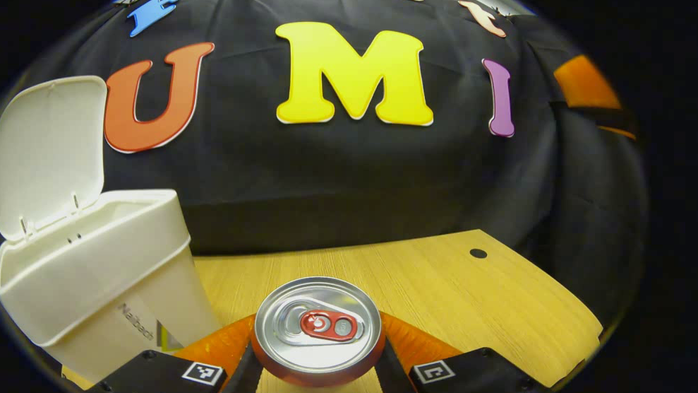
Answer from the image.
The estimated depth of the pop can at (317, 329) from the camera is 9.5 centimeters.
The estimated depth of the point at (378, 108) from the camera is 45.2 centimeters.
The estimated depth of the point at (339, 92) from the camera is 42.2 centimeters.
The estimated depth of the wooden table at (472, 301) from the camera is 35.7 centimeters.
